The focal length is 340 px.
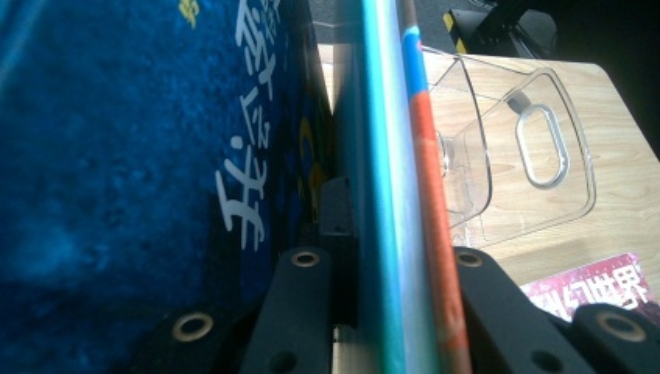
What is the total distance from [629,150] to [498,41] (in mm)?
1180

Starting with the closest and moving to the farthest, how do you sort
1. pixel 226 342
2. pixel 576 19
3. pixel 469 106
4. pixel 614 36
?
1. pixel 226 342
2. pixel 469 106
3. pixel 614 36
4. pixel 576 19

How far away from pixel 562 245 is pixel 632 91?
3.838 ft

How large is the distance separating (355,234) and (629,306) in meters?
0.429

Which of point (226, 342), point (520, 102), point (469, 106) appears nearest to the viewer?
point (226, 342)

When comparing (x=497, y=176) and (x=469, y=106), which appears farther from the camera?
(x=497, y=176)

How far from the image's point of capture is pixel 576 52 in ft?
4.536

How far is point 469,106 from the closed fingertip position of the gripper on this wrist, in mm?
218

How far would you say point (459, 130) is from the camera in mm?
303

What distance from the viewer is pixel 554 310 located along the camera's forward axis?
0.322 metres

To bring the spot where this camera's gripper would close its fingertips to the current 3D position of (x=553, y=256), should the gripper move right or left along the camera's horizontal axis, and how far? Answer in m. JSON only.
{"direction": "right", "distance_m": 0.261}

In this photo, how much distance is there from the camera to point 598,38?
130.1 cm

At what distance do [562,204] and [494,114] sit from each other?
150mm

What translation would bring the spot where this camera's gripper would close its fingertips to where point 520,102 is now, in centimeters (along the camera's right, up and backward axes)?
(27.5, 13.2, -38.8)

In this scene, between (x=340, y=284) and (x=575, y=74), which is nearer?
(x=340, y=284)

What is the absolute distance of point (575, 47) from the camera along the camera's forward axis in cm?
138.9

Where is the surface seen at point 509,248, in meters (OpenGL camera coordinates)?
(0.210, -0.073, -0.391)

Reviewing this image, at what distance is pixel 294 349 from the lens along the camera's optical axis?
51 mm

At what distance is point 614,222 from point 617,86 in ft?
3.613

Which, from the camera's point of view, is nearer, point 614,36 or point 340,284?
point 340,284

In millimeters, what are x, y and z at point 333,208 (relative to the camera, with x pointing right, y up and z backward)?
(1, -6, -89)

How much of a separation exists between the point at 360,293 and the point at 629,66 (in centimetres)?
160.9

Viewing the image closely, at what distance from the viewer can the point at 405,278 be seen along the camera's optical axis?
5.7 cm

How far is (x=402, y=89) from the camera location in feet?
0.237

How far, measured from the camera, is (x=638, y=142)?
55.1 centimetres

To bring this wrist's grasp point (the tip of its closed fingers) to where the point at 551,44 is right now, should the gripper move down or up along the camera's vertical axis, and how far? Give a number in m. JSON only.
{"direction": "up", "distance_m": 0.638}

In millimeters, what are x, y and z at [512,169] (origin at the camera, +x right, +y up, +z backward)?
(241, 22, -441)
